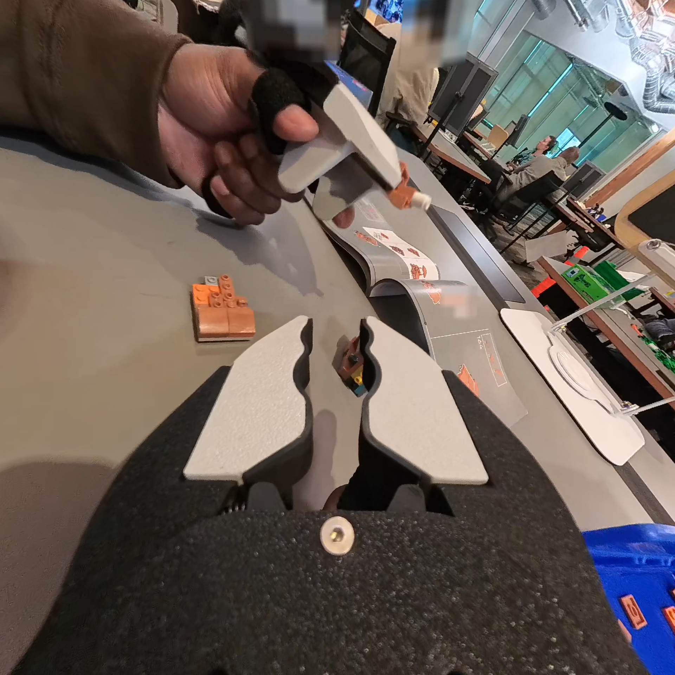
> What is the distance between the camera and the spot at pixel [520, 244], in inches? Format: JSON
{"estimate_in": 187.4}
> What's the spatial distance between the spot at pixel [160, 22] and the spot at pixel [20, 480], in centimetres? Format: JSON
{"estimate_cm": 47.3}
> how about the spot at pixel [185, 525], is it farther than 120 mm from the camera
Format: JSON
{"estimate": false}
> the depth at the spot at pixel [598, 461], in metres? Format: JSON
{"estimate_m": 0.308}
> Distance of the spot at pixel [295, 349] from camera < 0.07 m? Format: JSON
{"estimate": false}
